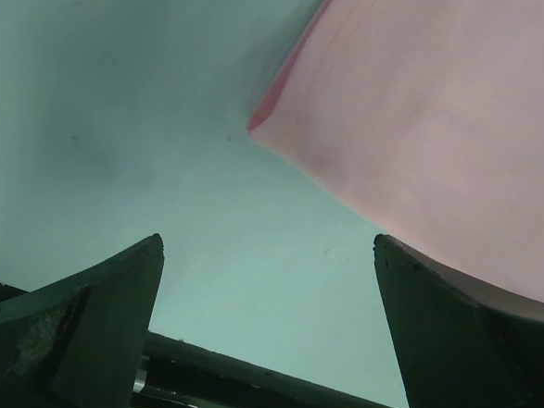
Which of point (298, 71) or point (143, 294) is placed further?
point (298, 71)

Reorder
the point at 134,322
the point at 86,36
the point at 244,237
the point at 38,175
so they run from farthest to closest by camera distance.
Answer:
the point at 244,237
the point at 38,175
the point at 86,36
the point at 134,322

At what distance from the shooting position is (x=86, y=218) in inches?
6.88

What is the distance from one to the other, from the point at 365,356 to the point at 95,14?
0.253m

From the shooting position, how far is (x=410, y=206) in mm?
199

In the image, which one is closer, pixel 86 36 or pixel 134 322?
pixel 134 322

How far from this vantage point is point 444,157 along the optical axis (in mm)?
188

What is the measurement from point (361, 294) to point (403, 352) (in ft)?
0.356

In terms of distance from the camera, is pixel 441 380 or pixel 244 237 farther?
pixel 244 237

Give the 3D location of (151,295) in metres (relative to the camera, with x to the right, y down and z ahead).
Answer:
(-0.045, 0.034, 0.134)

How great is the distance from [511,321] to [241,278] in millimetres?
154

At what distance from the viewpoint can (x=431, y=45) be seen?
0.528 ft

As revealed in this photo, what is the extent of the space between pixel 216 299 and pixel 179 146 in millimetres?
94

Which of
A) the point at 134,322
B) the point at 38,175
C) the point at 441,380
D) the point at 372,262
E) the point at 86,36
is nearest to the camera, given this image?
the point at 441,380

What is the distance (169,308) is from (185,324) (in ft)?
0.051

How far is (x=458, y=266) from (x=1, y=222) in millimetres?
253

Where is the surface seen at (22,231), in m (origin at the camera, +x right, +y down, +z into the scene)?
(-0.120, 0.013, 0.173)

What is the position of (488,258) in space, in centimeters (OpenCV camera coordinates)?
(13.6, 3.4, 22.6)

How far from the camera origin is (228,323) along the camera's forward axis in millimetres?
220

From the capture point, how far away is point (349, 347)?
24.7 cm

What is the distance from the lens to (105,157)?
0.533 feet

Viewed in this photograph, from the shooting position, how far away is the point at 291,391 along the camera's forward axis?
25.9cm

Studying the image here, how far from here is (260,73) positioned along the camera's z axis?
0.156 metres
